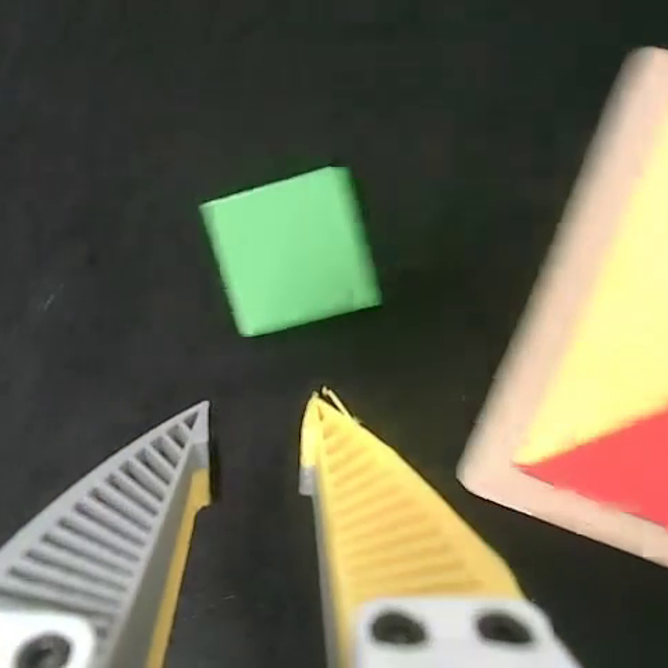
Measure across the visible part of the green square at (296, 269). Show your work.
Real size ≈ 3.5 cm
Endpoints: (272, 183), (312, 322)
Apparent size = √((312 − 272)² + (322 − 183)²) = 145 px
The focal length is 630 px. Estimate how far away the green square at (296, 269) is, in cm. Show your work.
Distance = focal length × real size / apparent size = 630 × 3.5 / 145 = 15.2 cm
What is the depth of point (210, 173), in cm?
16.1
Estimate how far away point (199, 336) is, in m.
0.170
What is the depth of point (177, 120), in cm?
15.8
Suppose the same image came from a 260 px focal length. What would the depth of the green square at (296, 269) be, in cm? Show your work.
Distance = focal length × real size / apparent size = 260 × 3.5 / 145 = 6.3 cm
